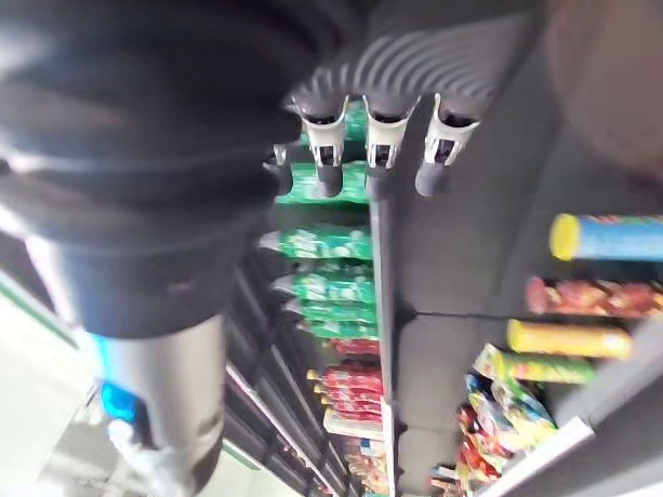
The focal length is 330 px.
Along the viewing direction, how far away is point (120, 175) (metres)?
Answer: 0.059
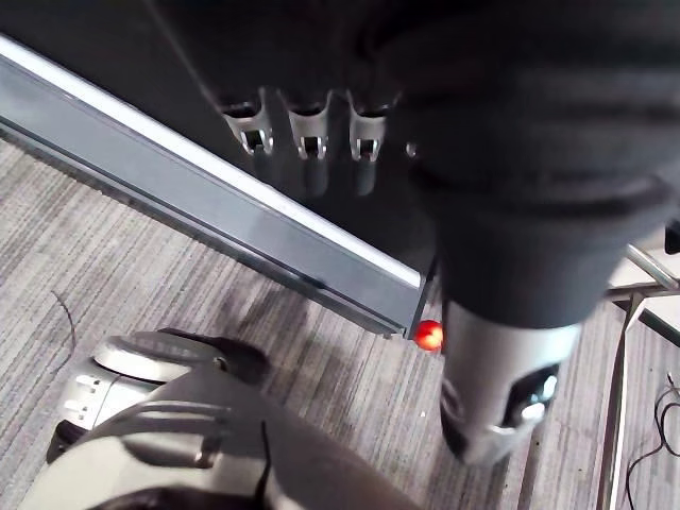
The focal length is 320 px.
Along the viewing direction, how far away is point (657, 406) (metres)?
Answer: 0.848
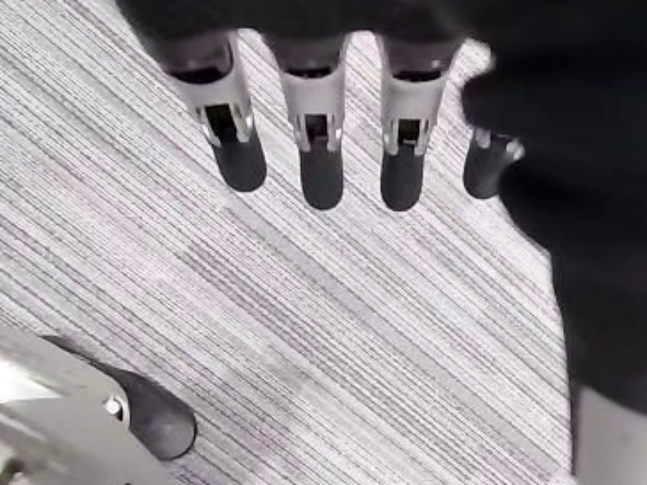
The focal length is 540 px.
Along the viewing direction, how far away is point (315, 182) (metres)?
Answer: 0.201
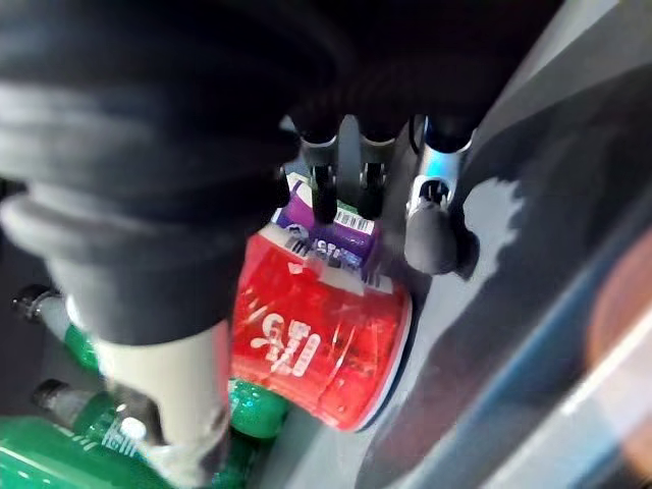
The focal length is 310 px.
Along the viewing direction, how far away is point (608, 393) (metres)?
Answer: 0.057
